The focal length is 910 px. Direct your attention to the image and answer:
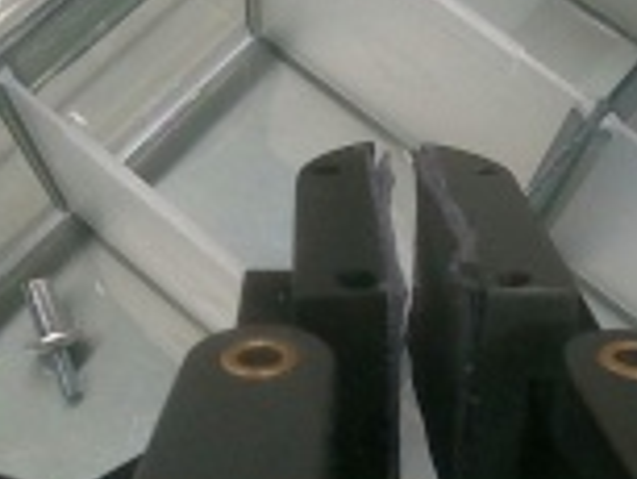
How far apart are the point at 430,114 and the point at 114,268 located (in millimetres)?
59

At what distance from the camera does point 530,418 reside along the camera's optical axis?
3.44 inches

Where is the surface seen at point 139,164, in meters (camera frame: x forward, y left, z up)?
(0.161, 0.031, 0.013)

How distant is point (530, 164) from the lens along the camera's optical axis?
0.456 ft

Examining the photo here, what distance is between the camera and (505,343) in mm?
86

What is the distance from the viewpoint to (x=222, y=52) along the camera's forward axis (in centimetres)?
17.0

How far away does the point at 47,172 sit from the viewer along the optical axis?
5.69 inches

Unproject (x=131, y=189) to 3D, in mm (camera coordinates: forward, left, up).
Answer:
(116, 24, 6)

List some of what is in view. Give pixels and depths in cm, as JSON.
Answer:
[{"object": "small screw", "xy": [52, 343], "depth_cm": 14.4}]

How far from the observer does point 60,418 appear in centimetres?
14.3

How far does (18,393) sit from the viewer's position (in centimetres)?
14.5

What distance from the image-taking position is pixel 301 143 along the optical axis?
0.164 metres

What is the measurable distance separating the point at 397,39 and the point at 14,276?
7.4cm
